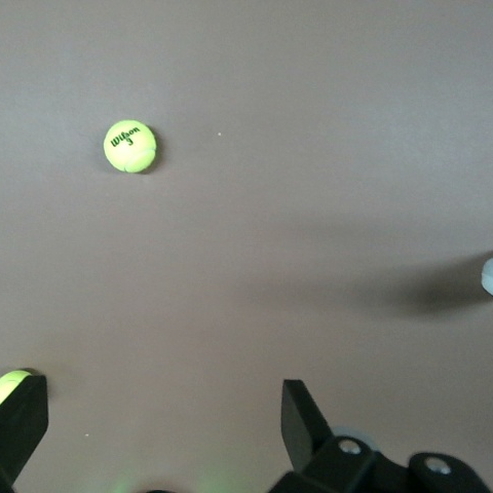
- is the tennis ball located at 130,146 more right than the gripper fingers
Return a boolean.
- False
- What is the projected distance from the fingertips to the tennis ball located at 130,146 along the approach direction? Measure in mm. No need to be exact.
- 361 mm
